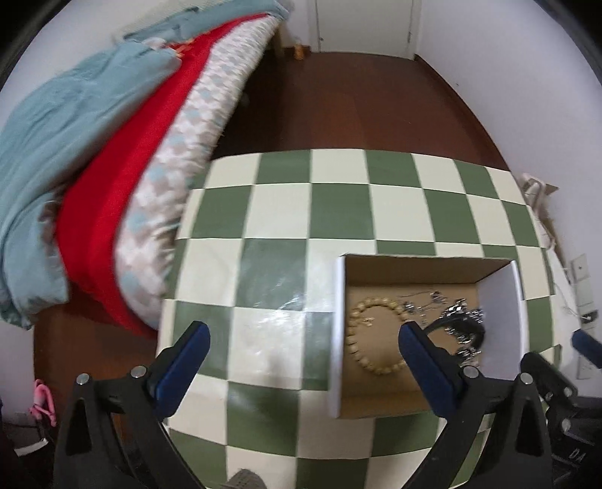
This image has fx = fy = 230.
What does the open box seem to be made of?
Cardboard
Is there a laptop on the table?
No
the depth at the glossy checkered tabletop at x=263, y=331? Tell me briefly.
Close to 8.5 in.
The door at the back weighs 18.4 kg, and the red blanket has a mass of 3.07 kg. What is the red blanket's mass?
The red blanket has a mass of 3.07 kg.
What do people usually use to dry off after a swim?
A towel
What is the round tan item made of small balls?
A beaded bracelet
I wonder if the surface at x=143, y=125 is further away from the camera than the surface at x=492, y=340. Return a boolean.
true
